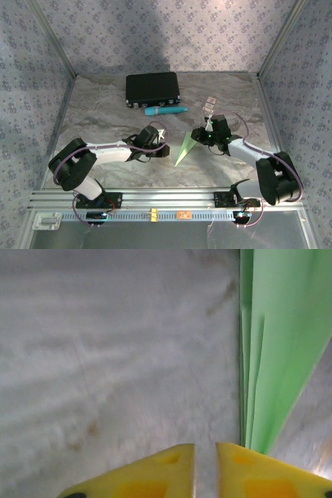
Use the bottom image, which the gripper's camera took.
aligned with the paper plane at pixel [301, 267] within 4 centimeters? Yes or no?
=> no
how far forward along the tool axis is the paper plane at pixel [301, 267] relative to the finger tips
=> Roughly 104 millimeters.
